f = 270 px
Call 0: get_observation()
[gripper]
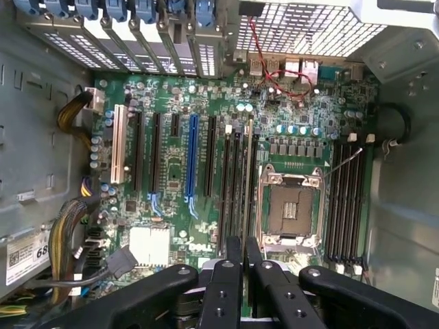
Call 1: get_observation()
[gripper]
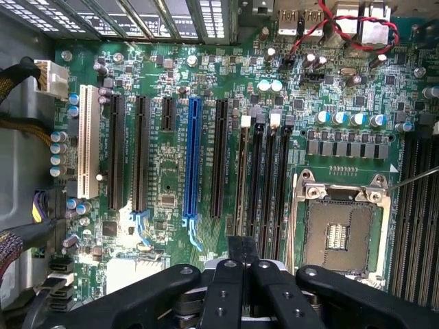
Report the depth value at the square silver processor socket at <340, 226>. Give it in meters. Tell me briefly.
That's 0.208 m.
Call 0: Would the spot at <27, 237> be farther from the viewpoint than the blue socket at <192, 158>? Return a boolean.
False
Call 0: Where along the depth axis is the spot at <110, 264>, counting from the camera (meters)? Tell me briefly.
It's 0.240 m away.
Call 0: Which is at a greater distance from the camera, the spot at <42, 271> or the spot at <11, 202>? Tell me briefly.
The spot at <42, 271> is more distant.
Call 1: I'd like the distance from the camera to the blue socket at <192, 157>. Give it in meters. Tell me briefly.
I'd say 0.203 m.
